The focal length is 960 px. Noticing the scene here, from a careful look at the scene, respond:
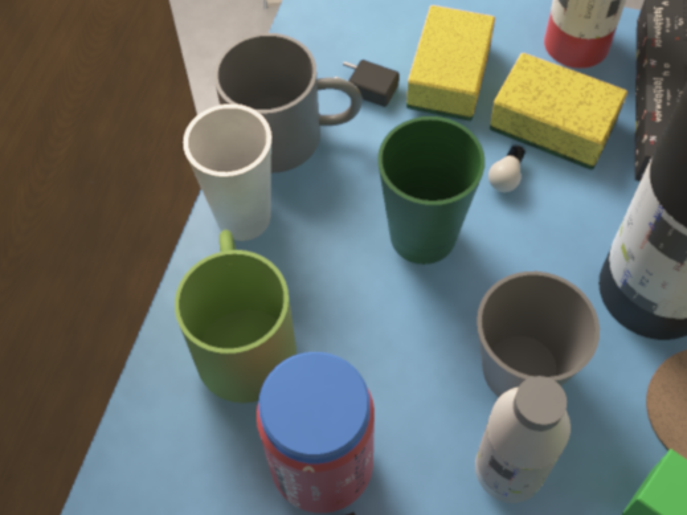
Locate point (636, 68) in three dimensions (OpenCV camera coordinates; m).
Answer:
(0.264, -0.171, 0.869)

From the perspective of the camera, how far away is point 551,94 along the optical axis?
807 mm

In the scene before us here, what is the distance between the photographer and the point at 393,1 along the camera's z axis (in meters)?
0.915

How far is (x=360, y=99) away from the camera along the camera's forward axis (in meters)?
0.794

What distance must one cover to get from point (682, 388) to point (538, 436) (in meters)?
0.190

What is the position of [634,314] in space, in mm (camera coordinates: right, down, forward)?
(218, 42, 725)

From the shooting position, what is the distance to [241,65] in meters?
0.808

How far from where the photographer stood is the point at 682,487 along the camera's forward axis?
25.05 inches

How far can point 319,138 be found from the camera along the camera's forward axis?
83.6 cm

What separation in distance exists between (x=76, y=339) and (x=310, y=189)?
41.2 centimetres

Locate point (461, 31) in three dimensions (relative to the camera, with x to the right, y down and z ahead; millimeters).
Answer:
(104, -200, 844)

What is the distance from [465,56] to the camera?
83.0 centimetres

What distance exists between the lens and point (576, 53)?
855 millimetres

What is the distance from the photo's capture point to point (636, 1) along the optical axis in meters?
2.074
